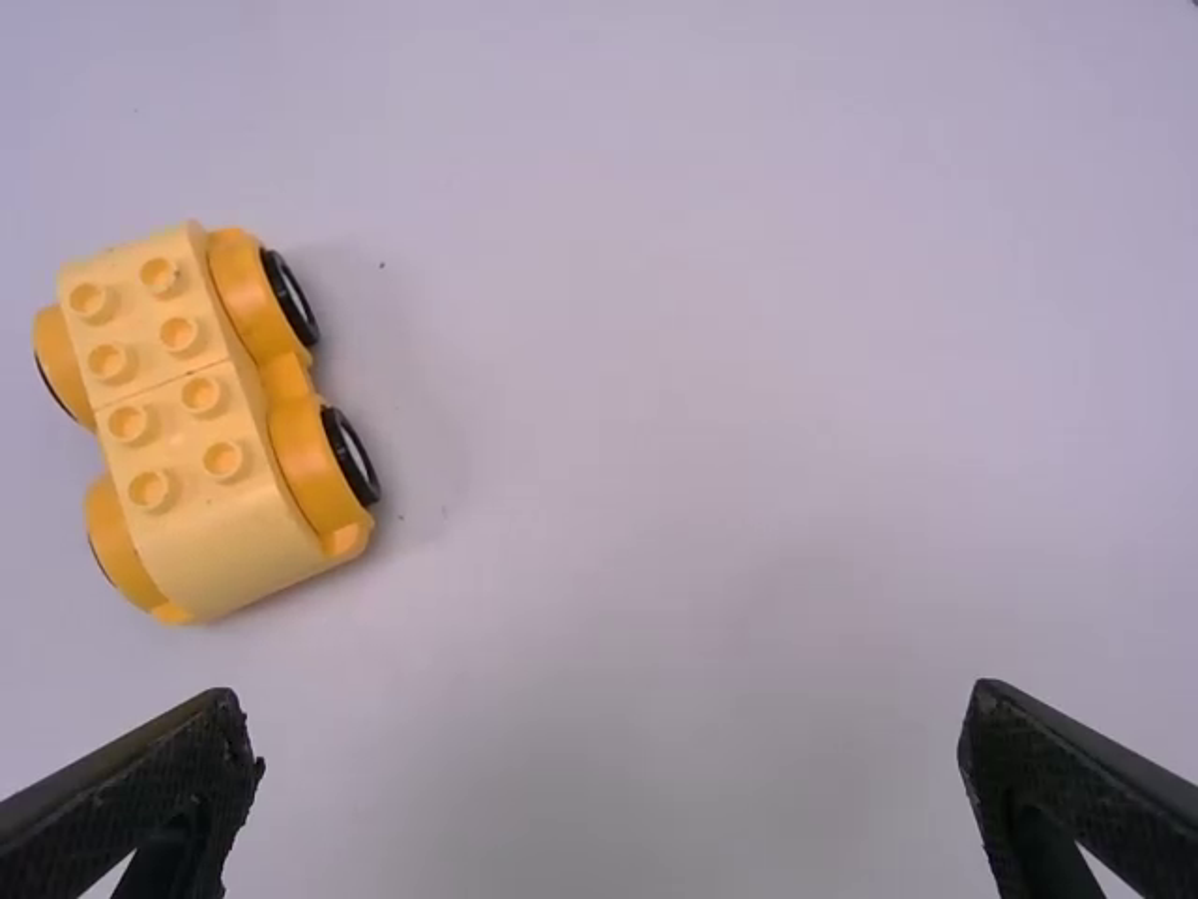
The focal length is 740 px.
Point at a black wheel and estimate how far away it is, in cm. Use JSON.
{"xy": [356, 463], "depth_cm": 17.3}
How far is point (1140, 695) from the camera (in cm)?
18.9
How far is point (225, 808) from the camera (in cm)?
8.9
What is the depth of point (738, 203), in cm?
22.2
